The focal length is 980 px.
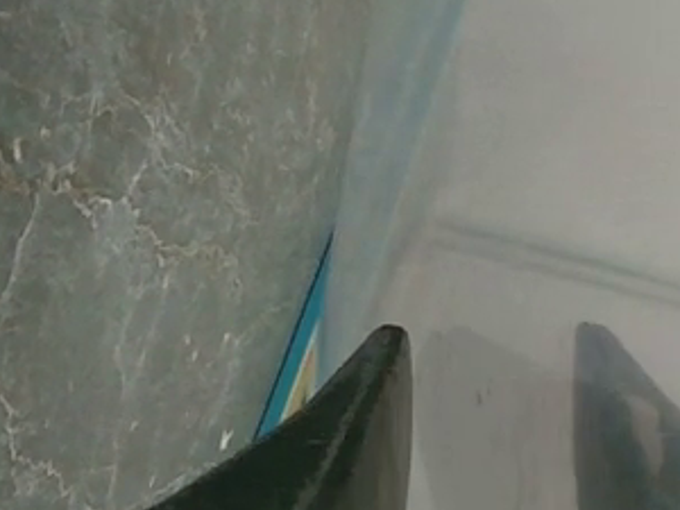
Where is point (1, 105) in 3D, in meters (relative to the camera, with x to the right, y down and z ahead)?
(-0.045, -0.021, 0.142)

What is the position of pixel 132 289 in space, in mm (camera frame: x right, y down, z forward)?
(-41, 7, 208)

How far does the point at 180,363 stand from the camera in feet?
0.830

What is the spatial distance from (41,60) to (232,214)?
115mm

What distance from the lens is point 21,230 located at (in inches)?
6.19

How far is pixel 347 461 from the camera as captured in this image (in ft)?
0.308

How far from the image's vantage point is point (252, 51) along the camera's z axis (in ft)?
0.786

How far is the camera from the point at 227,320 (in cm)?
28.3

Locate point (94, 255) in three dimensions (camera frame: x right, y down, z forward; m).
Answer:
(-0.043, 0.000, 0.185)

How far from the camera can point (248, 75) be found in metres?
0.242

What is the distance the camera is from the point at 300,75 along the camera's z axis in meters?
0.289

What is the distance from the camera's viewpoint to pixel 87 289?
186 mm

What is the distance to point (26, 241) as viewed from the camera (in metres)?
0.159
